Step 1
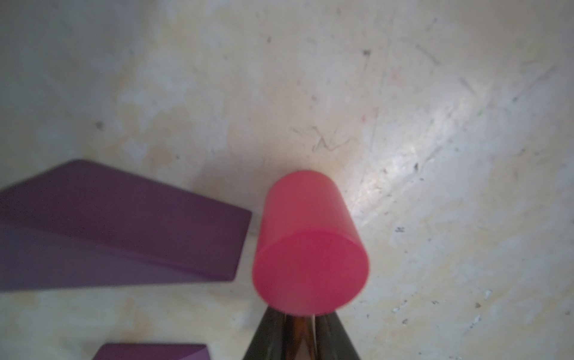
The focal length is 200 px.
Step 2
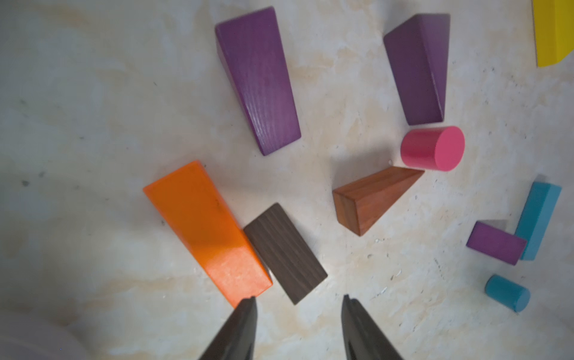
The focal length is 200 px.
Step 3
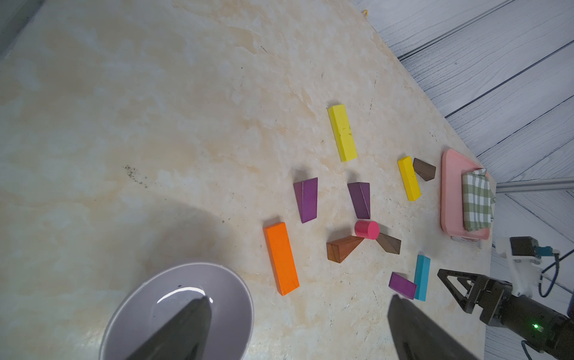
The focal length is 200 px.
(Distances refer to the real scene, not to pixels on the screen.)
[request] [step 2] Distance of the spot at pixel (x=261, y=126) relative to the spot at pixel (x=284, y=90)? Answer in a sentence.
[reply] From the spot at pixel (x=284, y=90) to the spot at pixel (x=261, y=126) it is 2.3 centimetres.
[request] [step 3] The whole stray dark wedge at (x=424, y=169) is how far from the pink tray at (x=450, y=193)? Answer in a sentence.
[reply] Going straight from the pink tray at (x=450, y=193) to the whole stray dark wedge at (x=424, y=169) covers 15.9 centimetres.
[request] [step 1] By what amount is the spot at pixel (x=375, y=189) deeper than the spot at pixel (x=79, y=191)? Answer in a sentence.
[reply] Relative to the spot at pixel (x=79, y=191), the spot at pixel (x=375, y=189) is further back by 2.0 centimetres.
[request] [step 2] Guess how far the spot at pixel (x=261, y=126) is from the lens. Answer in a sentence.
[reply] The depth at the spot at pixel (x=261, y=126) is 12.0 centimetres.
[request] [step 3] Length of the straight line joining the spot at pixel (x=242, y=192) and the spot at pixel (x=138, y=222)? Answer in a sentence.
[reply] As the crow flies, the spot at pixel (x=242, y=192) to the spot at pixel (x=138, y=222) is 11.4 centimetres.
